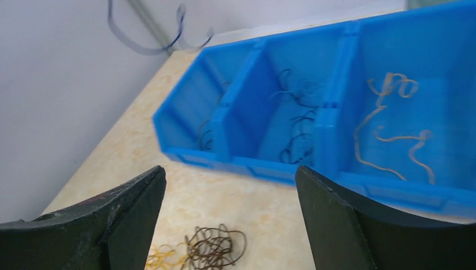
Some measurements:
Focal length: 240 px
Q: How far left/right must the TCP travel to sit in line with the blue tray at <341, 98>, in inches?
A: right: 4.8 in
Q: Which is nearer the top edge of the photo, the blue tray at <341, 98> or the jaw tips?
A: the blue tray at <341, 98>
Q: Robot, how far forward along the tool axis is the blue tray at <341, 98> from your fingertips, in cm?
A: approximately 13.0 cm
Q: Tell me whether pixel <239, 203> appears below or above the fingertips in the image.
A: below
